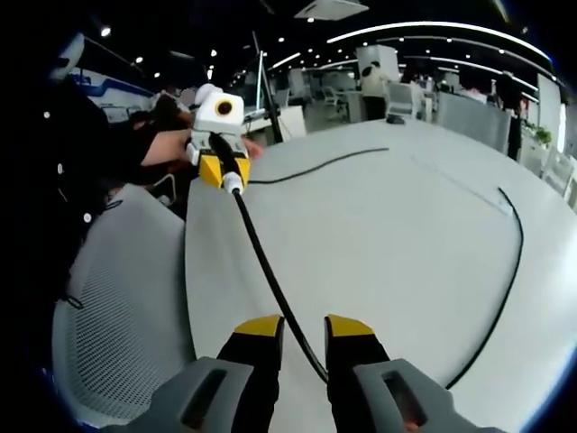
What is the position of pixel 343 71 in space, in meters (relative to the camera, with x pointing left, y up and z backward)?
(-1.278, 4.167, -3.870)

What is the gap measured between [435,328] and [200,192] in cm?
60.8

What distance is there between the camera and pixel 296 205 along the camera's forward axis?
1.181 ft

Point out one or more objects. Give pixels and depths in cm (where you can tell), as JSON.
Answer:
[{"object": "gland", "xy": [233, 183], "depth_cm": 19.4}, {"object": "cable", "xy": [268, 276]}]

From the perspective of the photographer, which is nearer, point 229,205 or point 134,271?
point 134,271

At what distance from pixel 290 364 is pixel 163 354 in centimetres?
15.7

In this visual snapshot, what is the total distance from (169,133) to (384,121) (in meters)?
0.95

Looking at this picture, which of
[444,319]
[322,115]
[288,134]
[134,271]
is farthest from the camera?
[322,115]

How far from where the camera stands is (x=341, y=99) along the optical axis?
370.7 centimetres

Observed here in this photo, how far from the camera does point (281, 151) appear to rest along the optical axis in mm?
636

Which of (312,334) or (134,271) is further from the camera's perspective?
(134,271)

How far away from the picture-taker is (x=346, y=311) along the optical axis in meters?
0.19

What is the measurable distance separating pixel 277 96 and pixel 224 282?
9.068 ft

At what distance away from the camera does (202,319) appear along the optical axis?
20.7cm

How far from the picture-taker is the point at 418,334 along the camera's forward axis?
145 mm

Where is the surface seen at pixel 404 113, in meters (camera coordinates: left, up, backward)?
(-1.483, 1.527, -1.989)

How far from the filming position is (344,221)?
0.989 ft

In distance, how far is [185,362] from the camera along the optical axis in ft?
0.54
